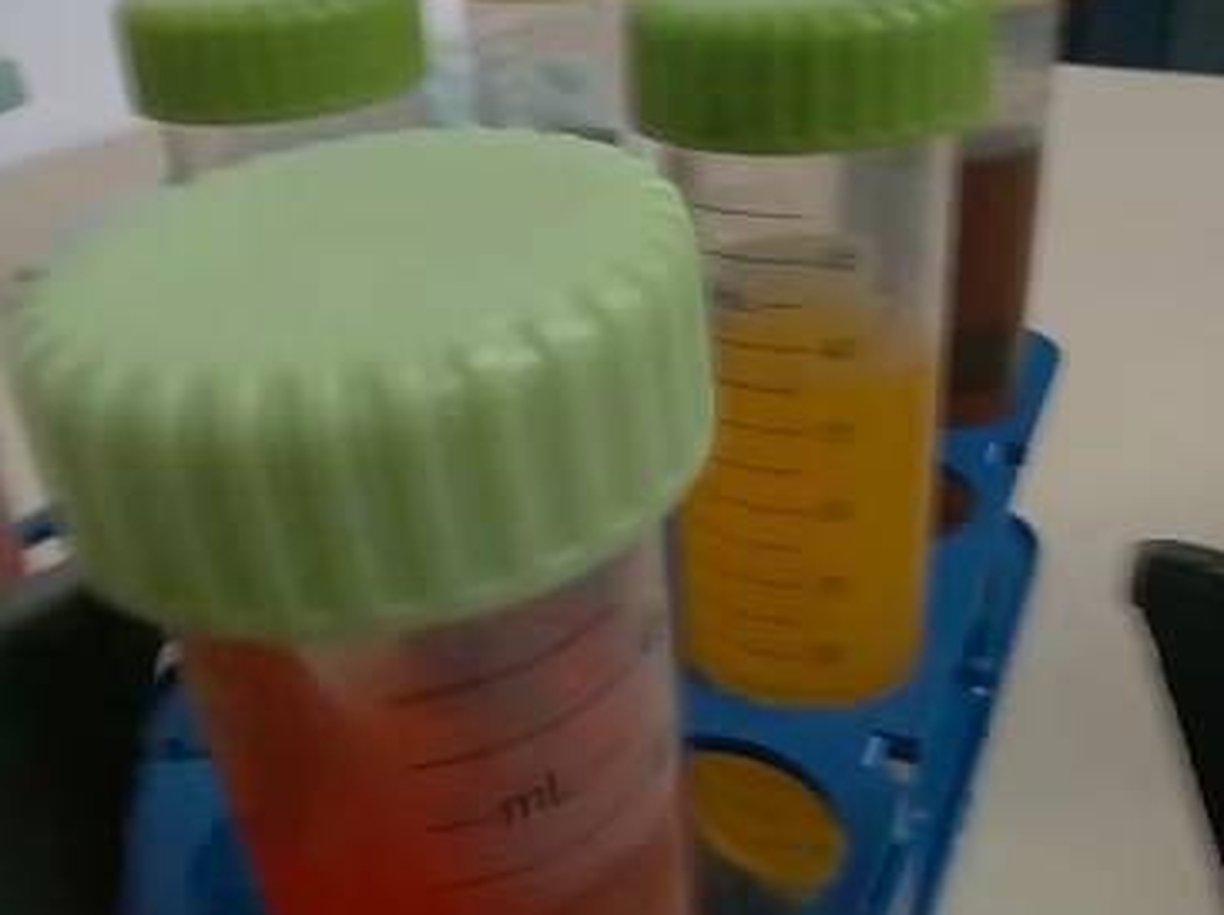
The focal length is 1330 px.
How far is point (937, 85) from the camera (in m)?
0.113
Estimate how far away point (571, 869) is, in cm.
7.9
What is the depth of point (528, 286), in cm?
6.4
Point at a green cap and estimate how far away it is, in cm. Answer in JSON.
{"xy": [380, 383], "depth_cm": 5.8}
